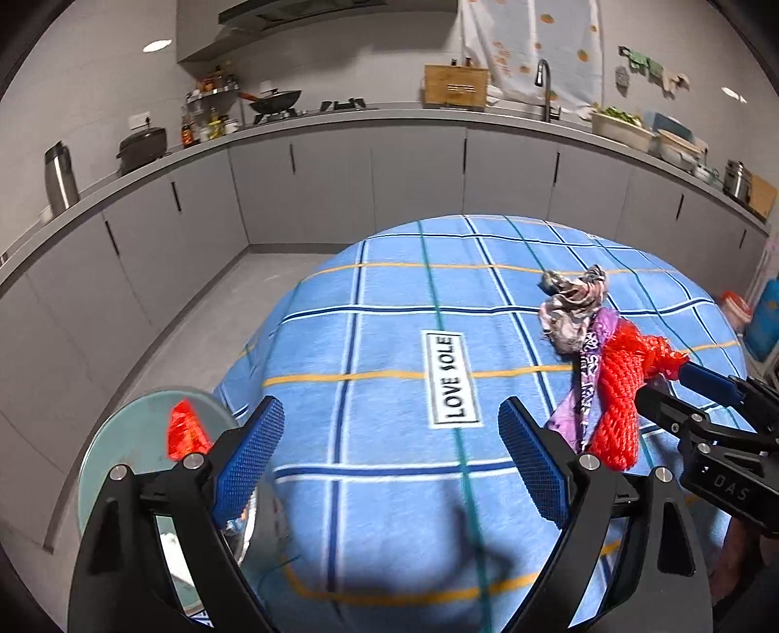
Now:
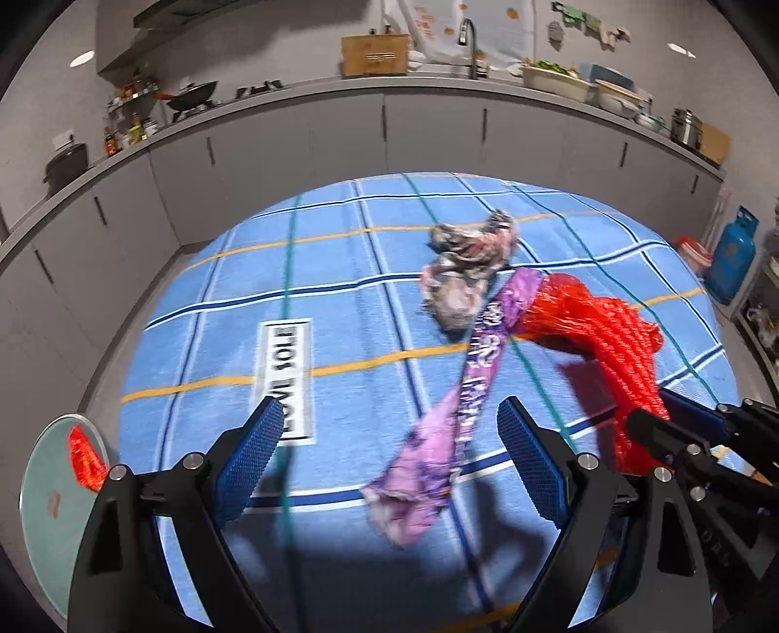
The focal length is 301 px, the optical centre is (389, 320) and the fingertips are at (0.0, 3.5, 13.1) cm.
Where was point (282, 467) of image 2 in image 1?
[460, 443]
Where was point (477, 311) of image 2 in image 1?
[583, 339]
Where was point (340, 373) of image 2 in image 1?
[493, 377]
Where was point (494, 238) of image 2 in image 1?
[593, 288]
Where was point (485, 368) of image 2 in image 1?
[592, 377]
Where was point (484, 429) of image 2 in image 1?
[595, 417]
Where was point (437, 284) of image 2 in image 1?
[554, 318]
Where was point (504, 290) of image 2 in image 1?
[597, 324]
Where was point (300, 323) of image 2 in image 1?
[454, 335]
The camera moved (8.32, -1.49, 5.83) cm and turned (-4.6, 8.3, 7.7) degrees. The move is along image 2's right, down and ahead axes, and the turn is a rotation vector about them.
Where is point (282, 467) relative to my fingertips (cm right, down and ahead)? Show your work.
In image 1: (460, 443)
Lens distortion: too large to triangulate
Depth: about 13.4 cm
Right of the camera: about -5.5 cm
Down from the camera: about 7.5 cm
From the fingertips = (right, down, depth) - fingertips = (-5.5, 7.5, 13.4) - (0.0, 3.5, 13.1) = (-5.5, 4.0, 0.3) cm
Is that point where the fingertips would close? no
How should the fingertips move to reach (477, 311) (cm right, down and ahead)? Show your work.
In image 1: (583, 339)
Lens distortion: too large to triangulate
Depth: about 19.5 cm
Right of the camera = (x - centre x) * depth / focal length = (477 - 389) * 19.5 / 301 = 5.7 cm
Down from the camera = (y - centre y) * depth / focal length = (311 - 320) * 19.5 / 301 = -0.6 cm
From the fingertips = (right, down, depth) - fingertips = (5.7, -0.6, 19.5) - (0.0, 3.5, 13.1) = (5.7, -4.1, 6.4) cm
Is that point where the fingertips would close? no
